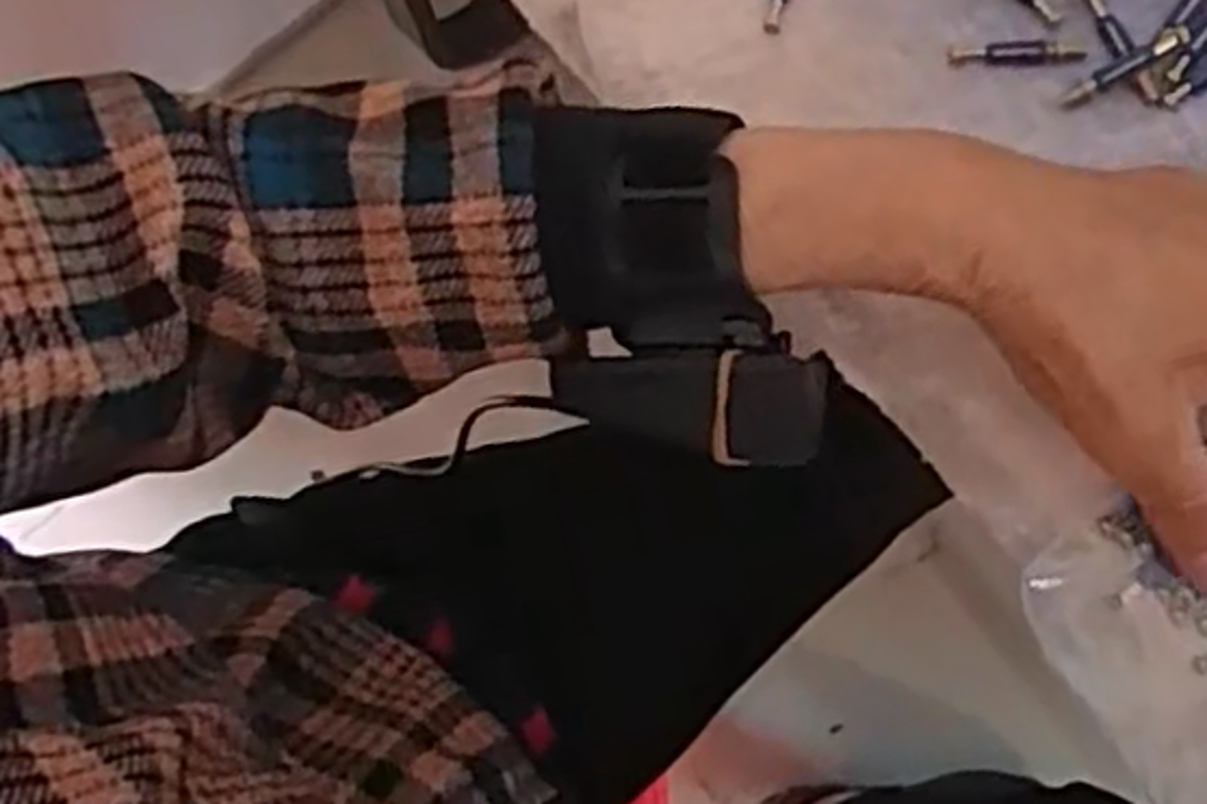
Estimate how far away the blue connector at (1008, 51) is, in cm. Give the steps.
Edge pixels: (947, 56), (1086, 51)
Actual size ≈ 4.2 cm
Size in pixels = √((1086 - 947)² + (56 - 51)²) = 139 px
Focal length ≈ 1360 px
Distance = focal length · actual size / size in pixels = 1360 · 4.2 / 139 = 41.1 cm
